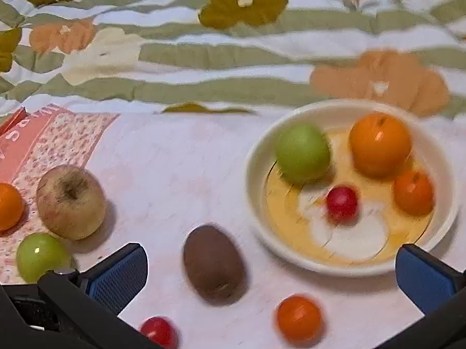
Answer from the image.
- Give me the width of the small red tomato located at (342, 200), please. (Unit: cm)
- About 2.8cm
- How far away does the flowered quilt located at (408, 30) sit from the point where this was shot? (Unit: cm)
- About 82.4cm
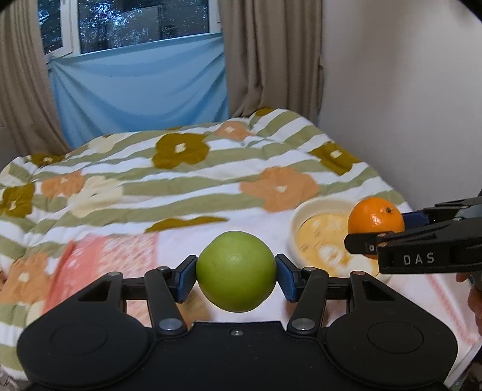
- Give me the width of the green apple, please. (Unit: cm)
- About 4.8cm
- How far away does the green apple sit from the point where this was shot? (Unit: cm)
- About 12.1cm
